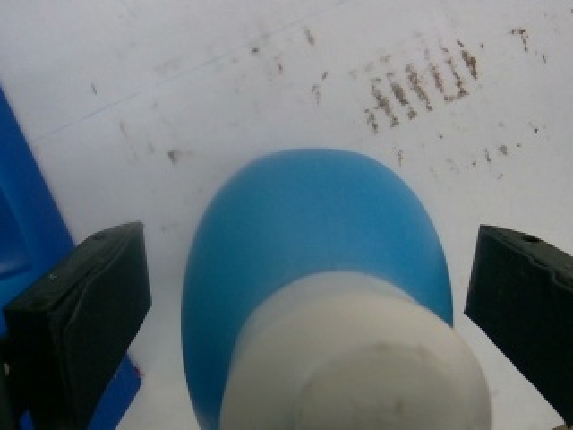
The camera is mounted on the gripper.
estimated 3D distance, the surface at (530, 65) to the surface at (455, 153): 6.7 cm
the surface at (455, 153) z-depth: 23.6 cm
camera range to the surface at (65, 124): 21.5 cm
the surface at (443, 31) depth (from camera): 22.8 cm
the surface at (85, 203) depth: 22.1 cm
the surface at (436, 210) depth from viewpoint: 23.9 cm
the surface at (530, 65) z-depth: 23.4 cm
